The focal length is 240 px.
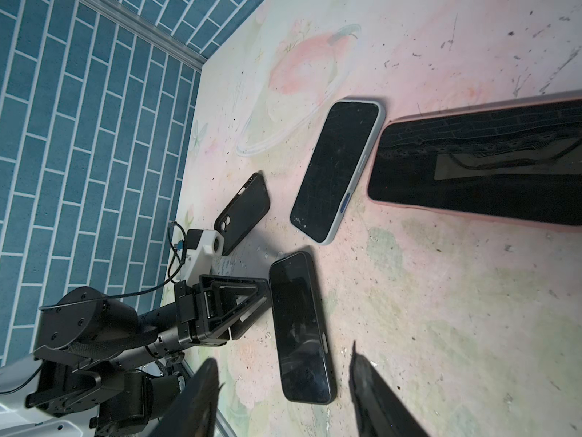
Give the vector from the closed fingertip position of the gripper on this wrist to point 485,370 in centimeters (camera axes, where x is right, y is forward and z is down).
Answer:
(13.6, 7.5, 4.2)

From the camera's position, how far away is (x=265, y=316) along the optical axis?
34.0 cm

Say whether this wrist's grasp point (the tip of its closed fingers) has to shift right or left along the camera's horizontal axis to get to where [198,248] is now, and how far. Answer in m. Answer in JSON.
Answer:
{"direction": "left", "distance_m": 0.115}

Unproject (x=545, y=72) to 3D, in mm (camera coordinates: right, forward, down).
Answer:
(170, 176, -92)

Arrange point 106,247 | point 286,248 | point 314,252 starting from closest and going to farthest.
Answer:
point 314,252
point 286,248
point 106,247

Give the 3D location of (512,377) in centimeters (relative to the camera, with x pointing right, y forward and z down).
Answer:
(14.1, 15.8, 9.5)

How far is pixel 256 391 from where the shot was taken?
327mm

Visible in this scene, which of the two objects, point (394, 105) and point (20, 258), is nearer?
point (394, 105)

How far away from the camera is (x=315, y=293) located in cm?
27.5

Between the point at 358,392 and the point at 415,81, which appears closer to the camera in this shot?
the point at 358,392

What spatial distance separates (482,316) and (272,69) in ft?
1.425

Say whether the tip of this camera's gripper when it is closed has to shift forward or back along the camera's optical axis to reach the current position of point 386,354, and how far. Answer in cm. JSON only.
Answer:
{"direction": "forward", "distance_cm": 12.3}

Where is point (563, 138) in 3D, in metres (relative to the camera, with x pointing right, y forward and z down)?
(0.162, 0.156, -0.045)

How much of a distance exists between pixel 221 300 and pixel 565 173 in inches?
11.24

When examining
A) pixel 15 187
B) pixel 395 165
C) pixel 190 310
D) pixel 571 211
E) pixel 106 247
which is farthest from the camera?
pixel 106 247

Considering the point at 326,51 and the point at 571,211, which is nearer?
the point at 571,211

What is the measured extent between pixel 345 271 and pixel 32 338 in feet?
2.459

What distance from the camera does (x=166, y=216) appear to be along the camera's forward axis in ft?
2.399

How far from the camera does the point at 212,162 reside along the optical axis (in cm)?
56.0

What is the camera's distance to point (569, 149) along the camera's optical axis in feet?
0.501

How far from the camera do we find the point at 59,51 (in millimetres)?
561

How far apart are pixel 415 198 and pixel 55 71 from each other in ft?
2.606

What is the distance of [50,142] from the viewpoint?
1.817 feet

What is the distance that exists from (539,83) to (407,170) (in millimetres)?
92

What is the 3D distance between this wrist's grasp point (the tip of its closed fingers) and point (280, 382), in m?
0.230

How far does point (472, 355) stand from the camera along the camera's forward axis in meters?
0.174

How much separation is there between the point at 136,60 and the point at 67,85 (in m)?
0.179
